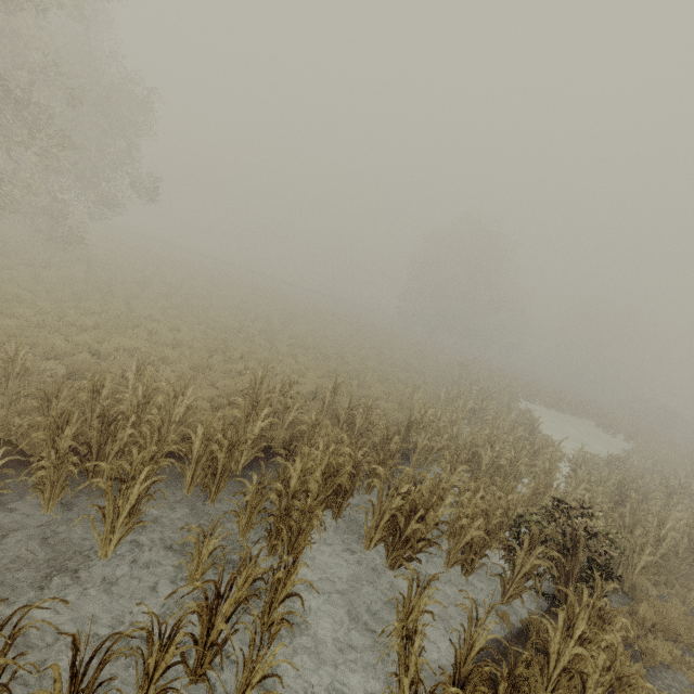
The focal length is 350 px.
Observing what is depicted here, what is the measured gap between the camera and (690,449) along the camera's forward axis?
99.0ft

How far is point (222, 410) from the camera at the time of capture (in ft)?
29.3

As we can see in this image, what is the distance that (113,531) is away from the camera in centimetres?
491

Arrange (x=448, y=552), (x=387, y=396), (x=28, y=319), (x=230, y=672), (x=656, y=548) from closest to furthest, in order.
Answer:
(x=230, y=672) → (x=448, y=552) → (x=656, y=548) → (x=28, y=319) → (x=387, y=396)

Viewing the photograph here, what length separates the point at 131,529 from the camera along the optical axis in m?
5.07

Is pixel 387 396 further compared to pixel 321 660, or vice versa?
pixel 387 396

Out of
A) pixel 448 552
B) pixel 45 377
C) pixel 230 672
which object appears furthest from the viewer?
pixel 45 377

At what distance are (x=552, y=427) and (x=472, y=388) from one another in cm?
1255

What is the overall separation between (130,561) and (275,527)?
2134 millimetres

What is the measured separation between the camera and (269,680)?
4.38 m

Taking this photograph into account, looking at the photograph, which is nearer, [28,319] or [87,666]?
[87,666]

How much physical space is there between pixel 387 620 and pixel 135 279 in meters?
22.1

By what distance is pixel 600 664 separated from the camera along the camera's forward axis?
14.6 ft

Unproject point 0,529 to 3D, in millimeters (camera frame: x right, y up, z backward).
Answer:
(-4871, -2569, -4879)

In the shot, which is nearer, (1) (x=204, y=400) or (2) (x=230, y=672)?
(2) (x=230, y=672)

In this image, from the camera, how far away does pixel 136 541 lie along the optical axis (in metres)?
5.46

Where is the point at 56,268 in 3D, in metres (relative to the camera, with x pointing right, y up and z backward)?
(-13.28, 3.60, -15.88)

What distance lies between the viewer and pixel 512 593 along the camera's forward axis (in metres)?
6.73
